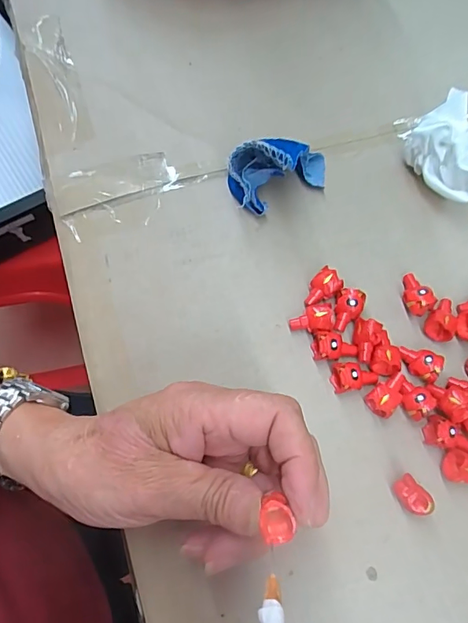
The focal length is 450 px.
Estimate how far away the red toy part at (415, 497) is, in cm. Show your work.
Edge pixels: (395, 480), (430, 514)
Actual size ≈ 2.6 cm
Size in pixels = √((430 - 395)² + (514 - 480)²) = 49 px
Depth = focal length · actual size / size in pixels = 450 · 2.6 / 49 = 23.9 cm
